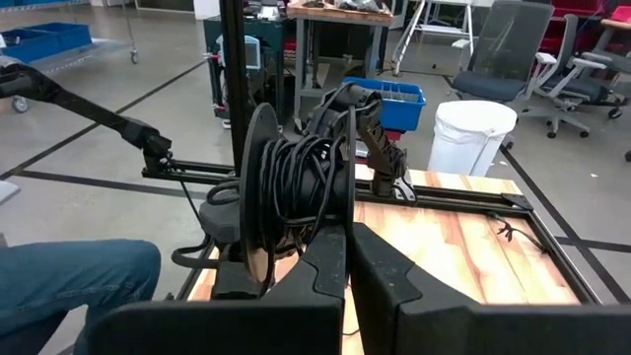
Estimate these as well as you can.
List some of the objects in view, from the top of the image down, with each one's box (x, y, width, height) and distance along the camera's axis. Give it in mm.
white step ladder: [391, 0, 82, 75], 4656 mm
metal wire cart: [0, 0, 139, 113], 3411 mm
gray office chair: [454, 0, 100, 103], 2658 mm
gray office chair: [521, 15, 101, 123], 3026 mm
blue plastic bin: [25, 23, 67, 28], 3559 mm
blue plastic bin: [2, 29, 60, 34], 3038 mm
blue plastic bin: [344, 77, 82, 55], 2088 mm
white trash bin: [428, 101, 90, 76], 1759 mm
wooden workbench: [188, 171, 391, 184], 690 mm

